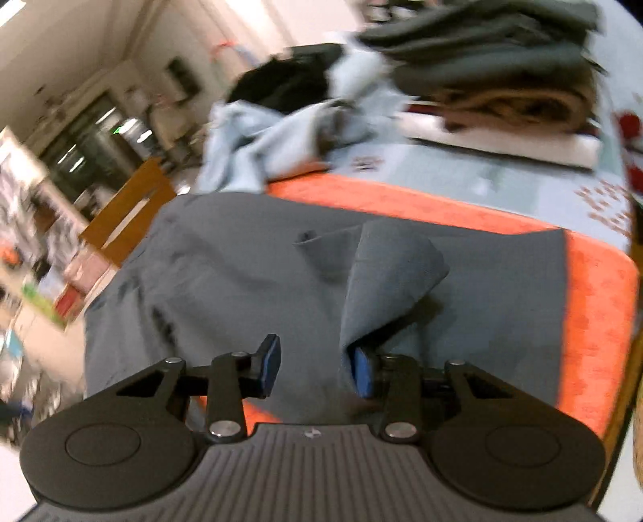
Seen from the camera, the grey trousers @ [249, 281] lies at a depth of 32.9 centimetres.
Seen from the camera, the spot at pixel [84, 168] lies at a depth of 360.8 centimetres.
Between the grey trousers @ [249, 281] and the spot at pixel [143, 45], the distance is 533.6 centimetres.
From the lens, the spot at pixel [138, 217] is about 100.9 centimetres away.
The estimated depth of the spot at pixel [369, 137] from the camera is 45.1 centimetres.
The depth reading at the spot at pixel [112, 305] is 45.2 centimetres.
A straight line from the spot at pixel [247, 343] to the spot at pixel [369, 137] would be 37.3 centimetres long.
